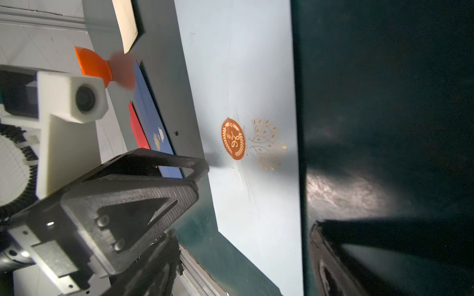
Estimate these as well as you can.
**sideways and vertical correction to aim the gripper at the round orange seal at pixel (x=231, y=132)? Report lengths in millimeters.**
Left by 8 mm, then up by 39 mm

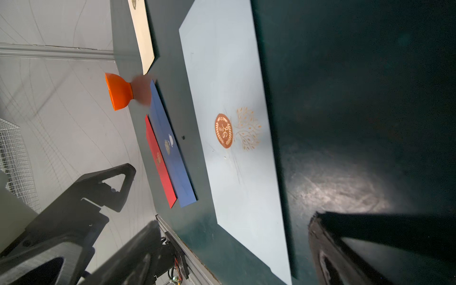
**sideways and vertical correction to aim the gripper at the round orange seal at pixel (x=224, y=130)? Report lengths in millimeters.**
Left by 8 mm, then up by 28 mm

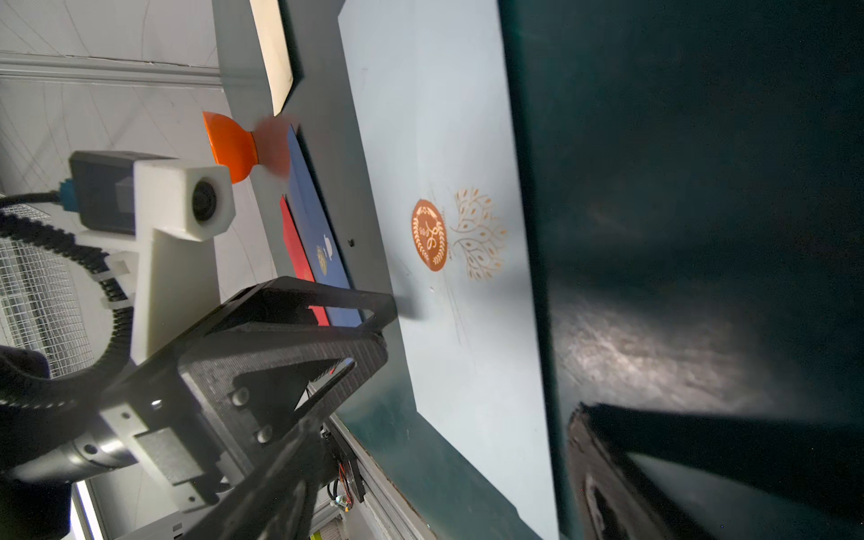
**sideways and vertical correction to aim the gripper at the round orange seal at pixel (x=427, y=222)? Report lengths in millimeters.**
Left by 6 mm, then up by 43 mm

